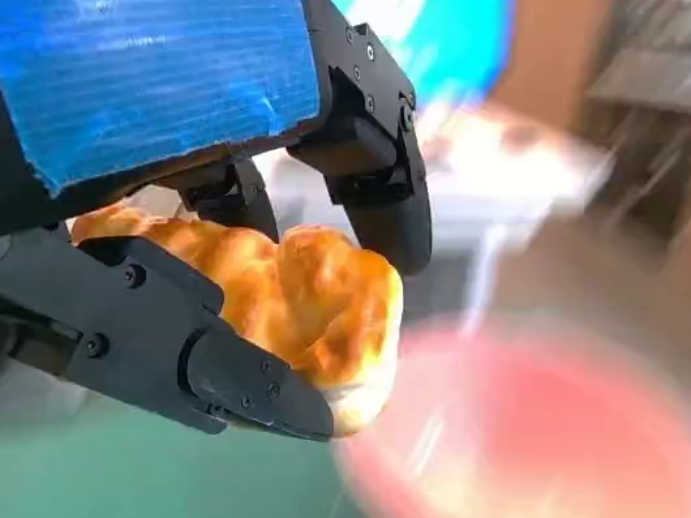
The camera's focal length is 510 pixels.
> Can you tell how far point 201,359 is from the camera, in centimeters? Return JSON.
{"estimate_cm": 9.1}
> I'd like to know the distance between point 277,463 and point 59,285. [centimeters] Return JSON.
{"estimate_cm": 36.9}
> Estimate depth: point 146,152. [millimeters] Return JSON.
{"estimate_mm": 60}
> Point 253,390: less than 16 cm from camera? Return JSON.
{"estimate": true}
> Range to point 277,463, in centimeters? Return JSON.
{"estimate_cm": 40.3}
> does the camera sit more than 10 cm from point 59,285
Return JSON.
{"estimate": false}
